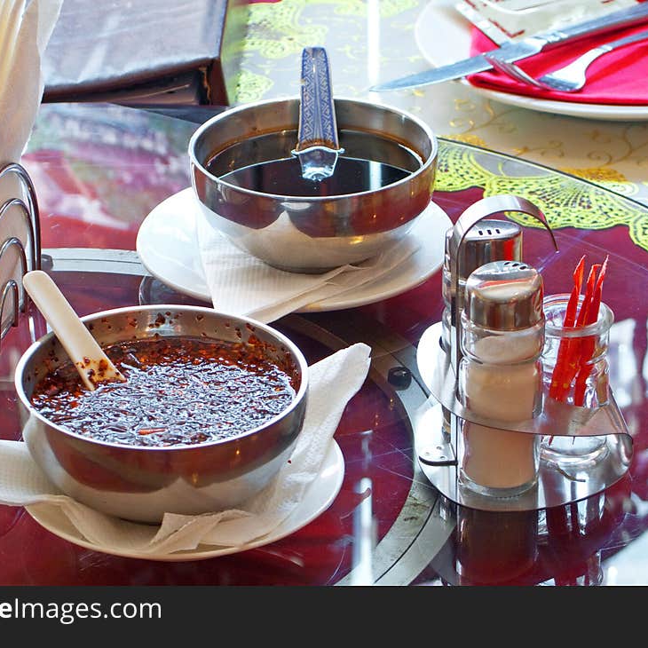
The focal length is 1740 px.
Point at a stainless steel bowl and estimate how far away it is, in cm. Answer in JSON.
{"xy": [167, 465], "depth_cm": 68.7}
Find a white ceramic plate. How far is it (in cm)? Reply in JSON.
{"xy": [290, 525], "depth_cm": 71.7}
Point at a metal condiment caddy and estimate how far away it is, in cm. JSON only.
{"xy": [544, 422], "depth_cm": 73.5}
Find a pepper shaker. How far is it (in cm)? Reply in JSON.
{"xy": [501, 376], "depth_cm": 73.4}
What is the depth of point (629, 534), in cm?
72.7
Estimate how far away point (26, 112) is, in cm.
88.8
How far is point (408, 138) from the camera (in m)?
0.942
